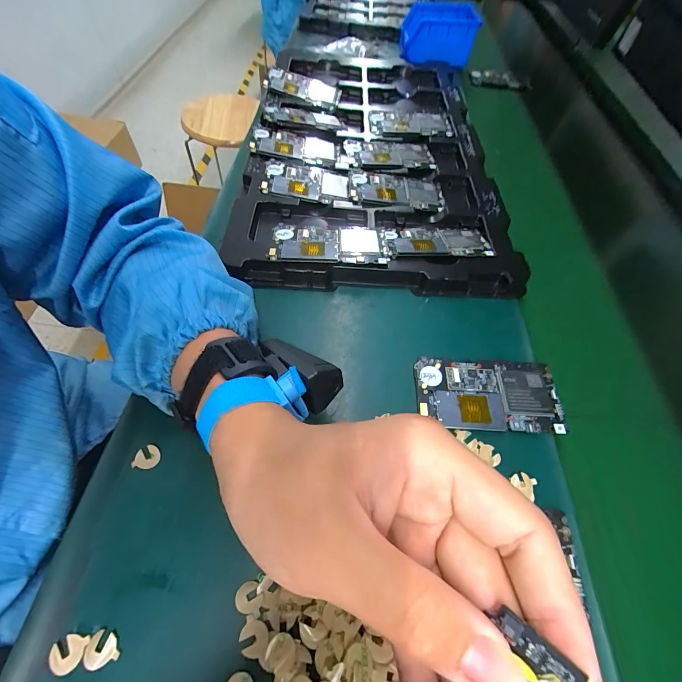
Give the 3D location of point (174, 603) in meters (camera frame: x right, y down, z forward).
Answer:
(-0.105, 0.166, 0.205)

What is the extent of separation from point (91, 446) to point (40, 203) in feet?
0.848

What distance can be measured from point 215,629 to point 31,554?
0.177m

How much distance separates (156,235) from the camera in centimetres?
26.3

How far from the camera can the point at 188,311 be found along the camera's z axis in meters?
0.218

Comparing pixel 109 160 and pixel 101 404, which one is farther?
pixel 101 404

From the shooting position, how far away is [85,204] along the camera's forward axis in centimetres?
23.0

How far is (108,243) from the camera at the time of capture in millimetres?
249

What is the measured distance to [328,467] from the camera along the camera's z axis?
0.122 meters

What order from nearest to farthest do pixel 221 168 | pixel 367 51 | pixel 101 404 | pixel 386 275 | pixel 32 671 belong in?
pixel 32 671, pixel 386 275, pixel 101 404, pixel 367 51, pixel 221 168

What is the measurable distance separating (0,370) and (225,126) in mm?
1084

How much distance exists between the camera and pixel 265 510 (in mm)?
118

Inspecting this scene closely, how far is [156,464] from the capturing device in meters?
0.249

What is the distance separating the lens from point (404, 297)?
34.6 centimetres

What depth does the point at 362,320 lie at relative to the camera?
332 millimetres

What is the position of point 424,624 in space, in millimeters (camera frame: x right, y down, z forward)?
(24, 82, 94)

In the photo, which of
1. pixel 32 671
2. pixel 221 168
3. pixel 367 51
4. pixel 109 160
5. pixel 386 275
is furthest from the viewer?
pixel 221 168

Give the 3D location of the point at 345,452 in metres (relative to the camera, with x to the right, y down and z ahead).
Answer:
(0.002, 0.042, 0.124)

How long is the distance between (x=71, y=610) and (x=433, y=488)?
244mm

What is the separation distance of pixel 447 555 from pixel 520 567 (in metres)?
0.024

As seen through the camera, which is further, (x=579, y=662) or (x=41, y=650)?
(x=41, y=650)

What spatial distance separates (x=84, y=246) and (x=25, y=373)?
0.115 m
